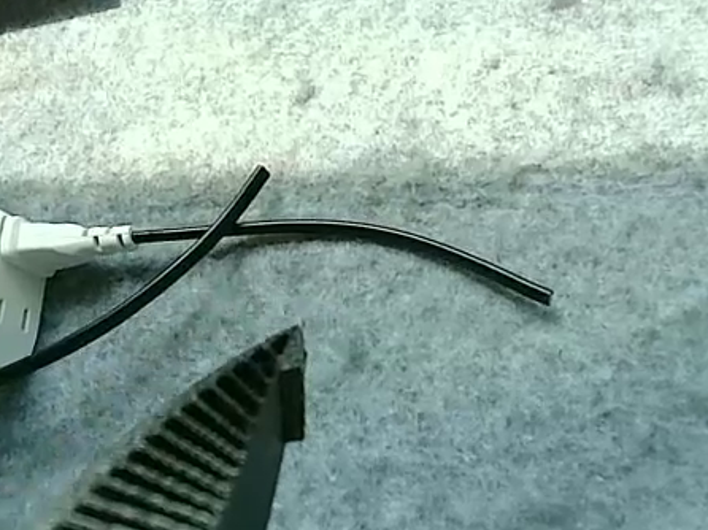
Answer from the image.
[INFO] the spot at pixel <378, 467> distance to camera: 190 mm
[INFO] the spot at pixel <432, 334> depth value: 197 mm
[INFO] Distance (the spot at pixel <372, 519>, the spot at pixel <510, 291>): 70 mm
